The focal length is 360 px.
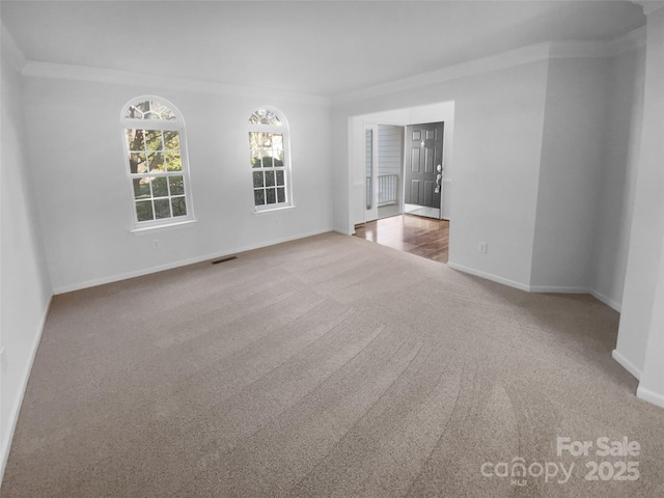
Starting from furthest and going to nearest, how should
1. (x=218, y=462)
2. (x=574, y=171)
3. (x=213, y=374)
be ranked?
(x=574, y=171), (x=213, y=374), (x=218, y=462)

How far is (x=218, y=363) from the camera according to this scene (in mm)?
2629

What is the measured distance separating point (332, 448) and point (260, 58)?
3482mm

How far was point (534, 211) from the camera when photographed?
3.64 metres

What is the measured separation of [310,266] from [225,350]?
2115 millimetres

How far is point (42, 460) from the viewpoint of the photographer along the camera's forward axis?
1.81m

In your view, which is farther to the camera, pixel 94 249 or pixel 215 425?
pixel 94 249

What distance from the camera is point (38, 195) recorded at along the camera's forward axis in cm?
374

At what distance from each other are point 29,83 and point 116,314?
2459 mm

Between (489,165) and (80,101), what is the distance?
14.7ft

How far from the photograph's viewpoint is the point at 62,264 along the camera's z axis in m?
3.99

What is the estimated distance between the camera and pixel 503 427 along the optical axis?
195 centimetres

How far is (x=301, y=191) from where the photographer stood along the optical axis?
19.7 feet

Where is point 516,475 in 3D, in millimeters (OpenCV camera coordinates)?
(865, 1065, 1676)

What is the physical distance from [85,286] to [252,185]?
251 centimetres

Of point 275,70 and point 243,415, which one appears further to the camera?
point 275,70

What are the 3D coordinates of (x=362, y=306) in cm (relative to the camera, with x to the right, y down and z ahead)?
(30, 57, 351)

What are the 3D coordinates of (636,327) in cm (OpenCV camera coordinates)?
(199, 51, 233)

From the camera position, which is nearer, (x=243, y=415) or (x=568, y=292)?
(x=243, y=415)

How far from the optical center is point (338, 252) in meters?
5.34

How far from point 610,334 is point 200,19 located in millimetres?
4000

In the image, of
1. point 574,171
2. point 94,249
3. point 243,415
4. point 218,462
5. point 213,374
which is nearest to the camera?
point 218,462

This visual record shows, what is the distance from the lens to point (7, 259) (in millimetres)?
2357
